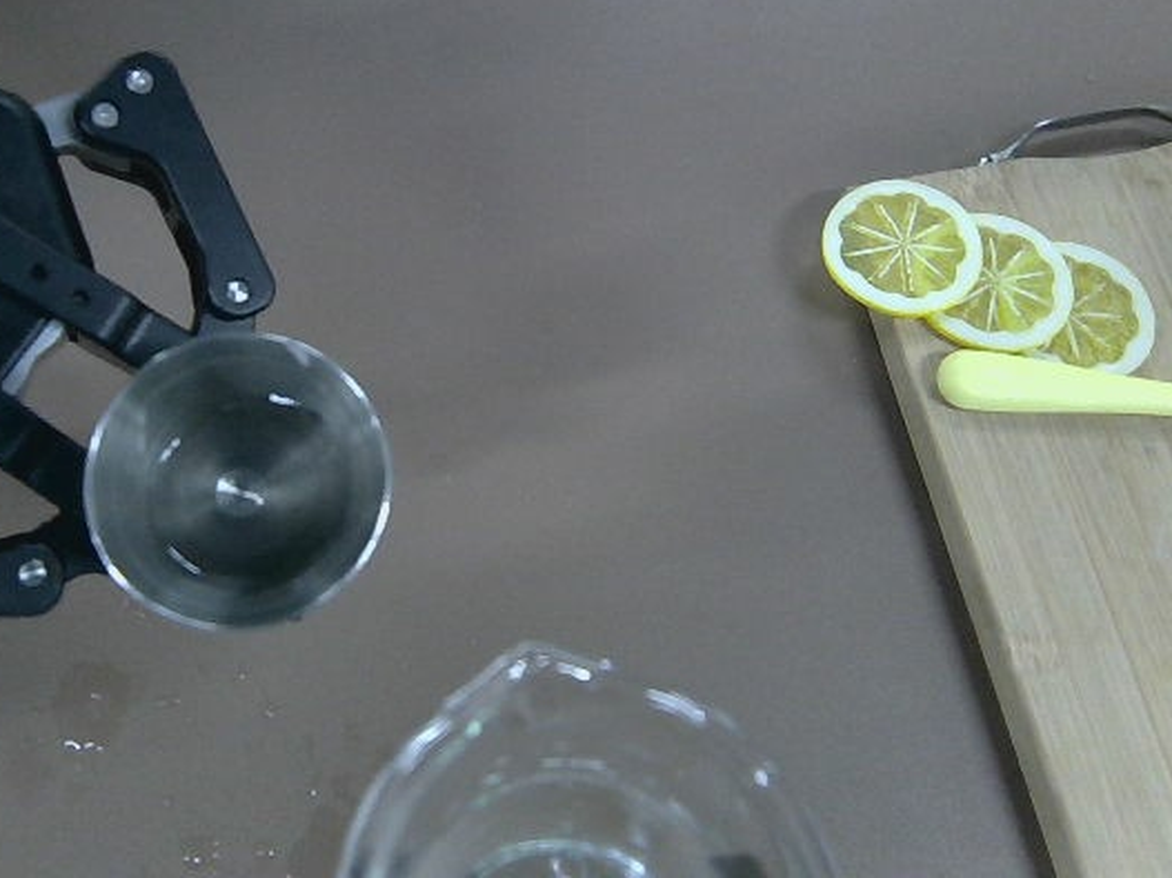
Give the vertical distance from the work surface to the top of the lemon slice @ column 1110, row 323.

Around 2.3 cm.

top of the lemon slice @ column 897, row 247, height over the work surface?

Around 2.7 cm.

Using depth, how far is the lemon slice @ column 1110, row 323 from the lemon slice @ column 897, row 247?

Around 8.4 cm.

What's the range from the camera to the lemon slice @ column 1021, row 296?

Around 39.0 cm.

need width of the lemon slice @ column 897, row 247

Around 5.8 cm.

